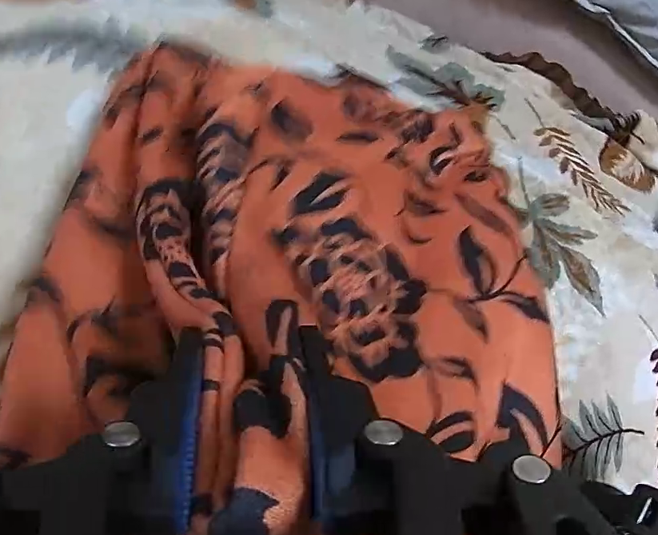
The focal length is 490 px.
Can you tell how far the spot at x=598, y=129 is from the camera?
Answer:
Approximately 611 millimetres.
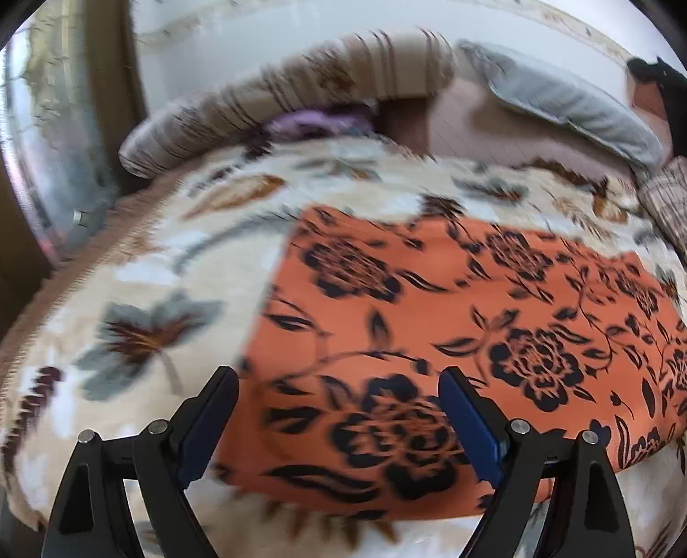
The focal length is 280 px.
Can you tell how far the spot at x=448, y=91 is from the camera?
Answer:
Approximately 473 millimetres.
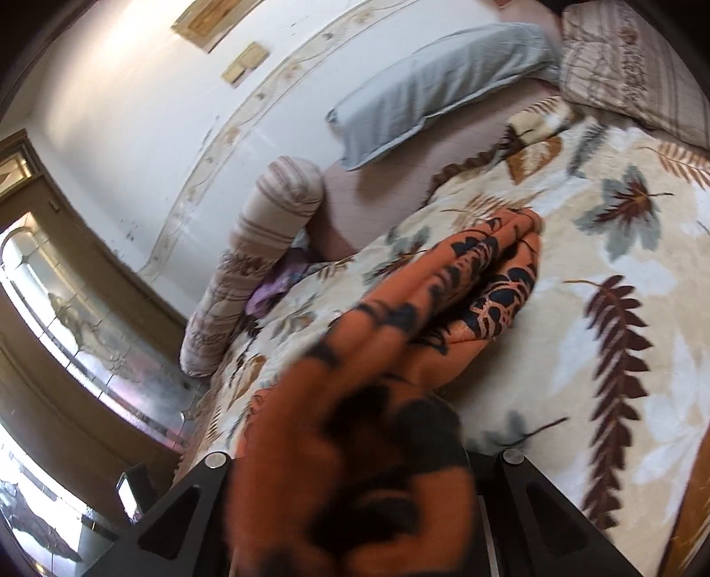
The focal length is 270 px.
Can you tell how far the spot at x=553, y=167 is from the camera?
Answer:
Approximately 316 millimetres.
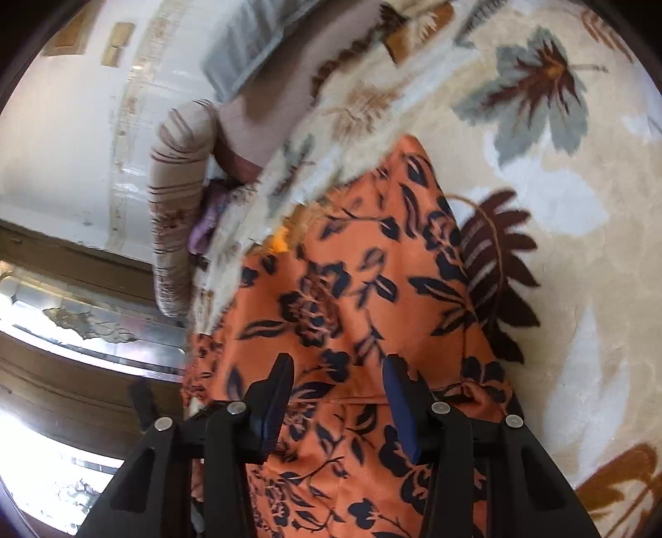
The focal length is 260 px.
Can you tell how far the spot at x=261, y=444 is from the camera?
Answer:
Approximately 66 millimetres.
